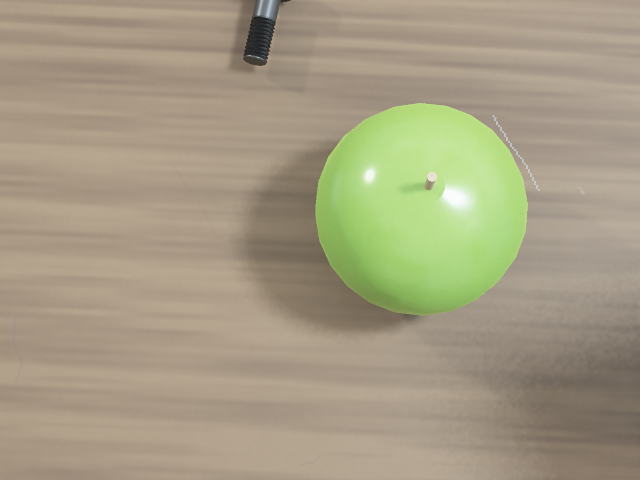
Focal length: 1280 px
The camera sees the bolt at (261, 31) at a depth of 40 cm.
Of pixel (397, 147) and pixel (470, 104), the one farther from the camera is pixel (470, 104).
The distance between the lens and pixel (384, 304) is 37 cm.
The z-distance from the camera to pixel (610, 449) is 39 cm.
